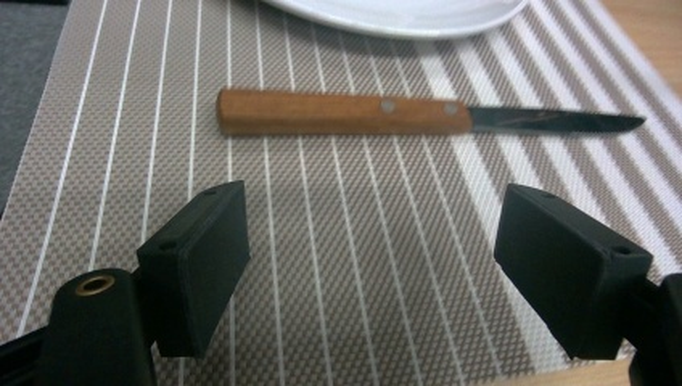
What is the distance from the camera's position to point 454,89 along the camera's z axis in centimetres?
16.4

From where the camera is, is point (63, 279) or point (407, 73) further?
point (407, 73)

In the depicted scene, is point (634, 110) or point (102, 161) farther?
point (634, 110)

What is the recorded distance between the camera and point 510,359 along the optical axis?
0.349ft

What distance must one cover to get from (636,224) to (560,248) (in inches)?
3.99

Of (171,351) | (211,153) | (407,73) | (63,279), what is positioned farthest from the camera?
(407,73)

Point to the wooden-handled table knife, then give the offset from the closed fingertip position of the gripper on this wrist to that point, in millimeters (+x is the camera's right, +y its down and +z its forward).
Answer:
(386,114), offset (8, -38, 21)

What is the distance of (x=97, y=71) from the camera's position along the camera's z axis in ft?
0.43

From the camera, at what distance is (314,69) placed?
0.15m

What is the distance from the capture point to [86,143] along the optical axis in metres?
0.12

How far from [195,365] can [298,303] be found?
0.102 ft

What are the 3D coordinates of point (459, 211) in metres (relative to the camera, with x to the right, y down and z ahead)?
(0.044, 0.007, 0.130)

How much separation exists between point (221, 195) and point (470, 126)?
0.11 m

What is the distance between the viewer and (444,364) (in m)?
0.10

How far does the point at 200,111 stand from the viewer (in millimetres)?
131

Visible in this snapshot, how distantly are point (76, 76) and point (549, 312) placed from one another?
0.17m

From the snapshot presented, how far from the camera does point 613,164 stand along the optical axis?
0.518 feet

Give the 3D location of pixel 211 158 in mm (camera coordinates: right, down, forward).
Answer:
(-45, -12, 122)
